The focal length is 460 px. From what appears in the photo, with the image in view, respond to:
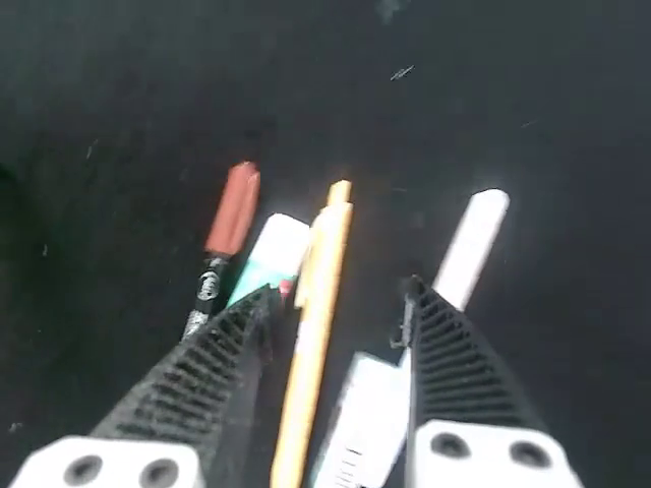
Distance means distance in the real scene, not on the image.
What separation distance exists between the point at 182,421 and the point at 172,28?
0.615 ft

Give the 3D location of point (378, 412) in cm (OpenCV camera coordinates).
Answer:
(2.4, 7.1, 18.8)

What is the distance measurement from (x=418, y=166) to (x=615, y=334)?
0.390ft

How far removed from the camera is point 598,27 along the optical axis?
8.93 inches

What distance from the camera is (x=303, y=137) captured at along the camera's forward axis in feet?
0.696

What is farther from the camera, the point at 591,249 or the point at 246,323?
the point at 591,249

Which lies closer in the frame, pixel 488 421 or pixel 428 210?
pixel 488 421

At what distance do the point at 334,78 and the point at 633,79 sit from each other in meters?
0.147

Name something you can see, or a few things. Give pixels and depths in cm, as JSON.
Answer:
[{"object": "yellow pen", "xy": [317, 326], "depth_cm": 19.9}, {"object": "white stick", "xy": [470, 248], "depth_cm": 21.0}, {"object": "marker", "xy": [231, 210], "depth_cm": 20.1}]

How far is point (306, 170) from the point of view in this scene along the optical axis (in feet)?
0.691

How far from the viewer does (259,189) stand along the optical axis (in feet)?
0.683

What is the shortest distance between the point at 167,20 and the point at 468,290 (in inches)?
7.27

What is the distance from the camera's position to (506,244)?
0.699 ft

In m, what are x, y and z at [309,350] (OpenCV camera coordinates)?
(-0.004, 0.048, 0.198)

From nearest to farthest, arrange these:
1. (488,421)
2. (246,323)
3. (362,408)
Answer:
1. (488,421)
2. (246,323)
3. (362,408)

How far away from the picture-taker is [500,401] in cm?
8.8

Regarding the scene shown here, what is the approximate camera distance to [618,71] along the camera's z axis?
0.225m

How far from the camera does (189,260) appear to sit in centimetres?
20.3
